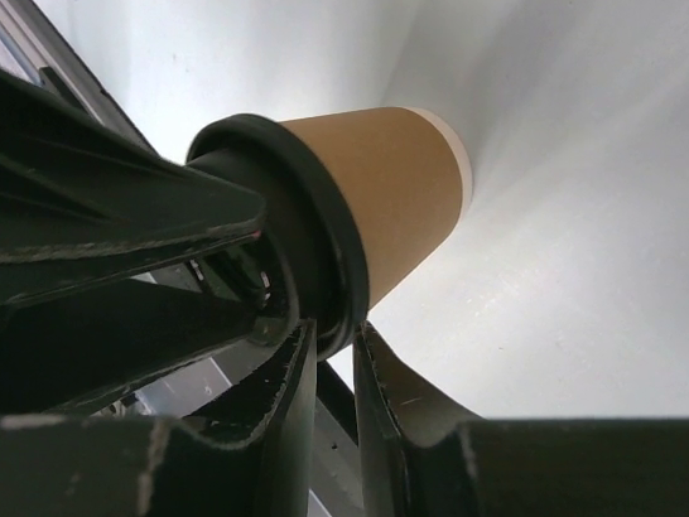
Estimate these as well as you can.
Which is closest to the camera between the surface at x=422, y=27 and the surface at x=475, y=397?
the surface at x=422, y=27
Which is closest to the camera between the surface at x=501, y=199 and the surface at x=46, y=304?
the surface at x=46, y=304
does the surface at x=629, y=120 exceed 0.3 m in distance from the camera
nope
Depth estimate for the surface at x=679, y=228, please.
about 0.164 m
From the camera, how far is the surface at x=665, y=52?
about 0.149 m
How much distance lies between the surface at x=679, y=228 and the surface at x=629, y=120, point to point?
about 0.040 m
